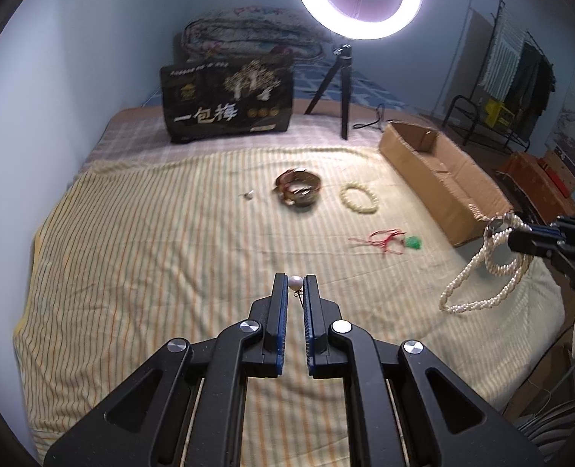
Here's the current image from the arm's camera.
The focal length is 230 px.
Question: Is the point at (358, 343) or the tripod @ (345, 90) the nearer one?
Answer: the point at (358, 343)

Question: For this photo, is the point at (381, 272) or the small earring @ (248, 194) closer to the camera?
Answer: the point at (381, 272)

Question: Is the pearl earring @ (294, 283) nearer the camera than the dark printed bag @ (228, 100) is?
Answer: yes

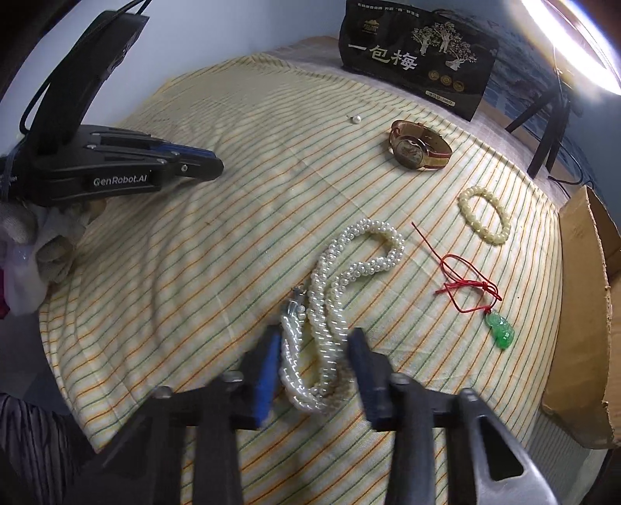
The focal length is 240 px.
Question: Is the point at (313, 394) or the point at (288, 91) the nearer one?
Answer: the point at (313, 394)

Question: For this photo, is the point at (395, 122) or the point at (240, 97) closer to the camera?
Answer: the point at (395, 122)

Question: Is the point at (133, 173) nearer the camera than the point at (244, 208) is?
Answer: yes

